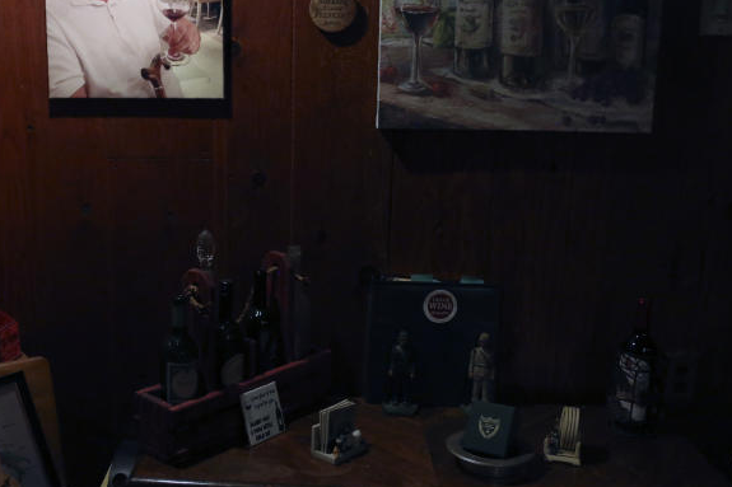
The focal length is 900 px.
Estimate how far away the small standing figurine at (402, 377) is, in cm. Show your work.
Opposite edges: (400, 330), (399, 414)
Real size ≈ 21.5 cm
Apparent size = sqrt((400 - 399)^2 + (414 - 330)^2) = 84 px
Distance from the camera = focal length * real size / apparent size = 900 * 21.5 / 84 = 230.4 cm
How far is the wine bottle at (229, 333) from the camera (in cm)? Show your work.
Opposite edges: (230, 280), (229, 387)
Real size ≈ 25.7 cm
Apparent size = sqrt((230 - 229)^2 + (387 - 280)^2) = 107 px
Distance from the camera = focal length * real size / apparent size = 900 * 25.7 / 107 = 216.2 cm
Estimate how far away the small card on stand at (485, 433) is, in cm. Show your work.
Opposite edges: (488, 402), (488, 458)
Real size ≈ 12.8 cm
Apparent size = 458 - 402 = 56 px
Distance from the camera = focal length * real size / apparent size = 900 * 12.8 / 56 = 205.7 cm
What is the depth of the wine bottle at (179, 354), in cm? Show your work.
Opposite edges: (182, 293), (181, 402)
Real size ≈ 25.0 cm
Apparent size = sqrt((182 - 181)^2 + (402 - 293)^2) = 109 px
Distance from the camera = focal length * real size / apparent size = 900 * 25.0 / 109 = 206.4 cm
